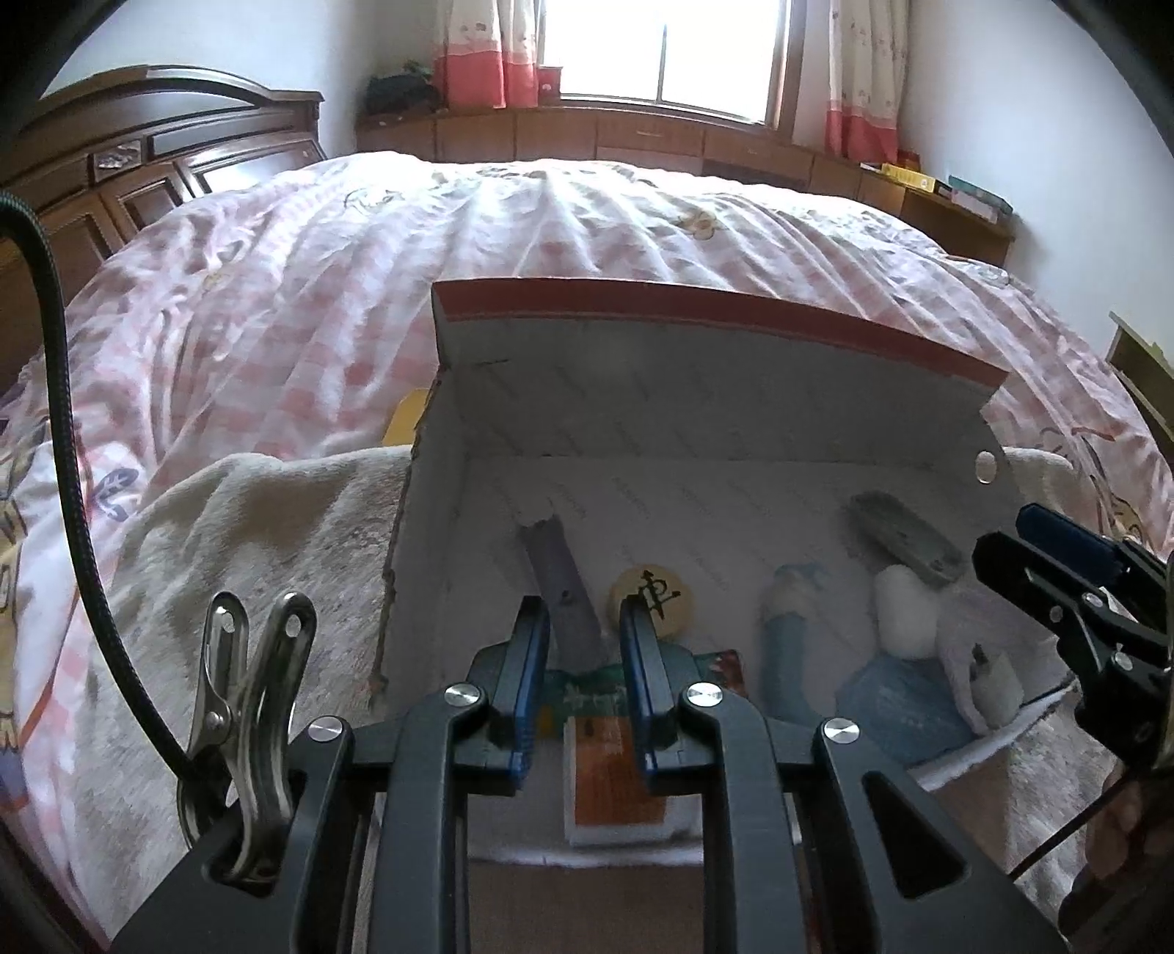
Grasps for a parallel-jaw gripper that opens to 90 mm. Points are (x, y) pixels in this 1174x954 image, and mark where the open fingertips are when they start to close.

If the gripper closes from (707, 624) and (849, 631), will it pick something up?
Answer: Yes

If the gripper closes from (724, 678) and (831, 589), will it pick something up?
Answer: No

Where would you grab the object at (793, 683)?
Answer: [[737, 630], [819, 638]]

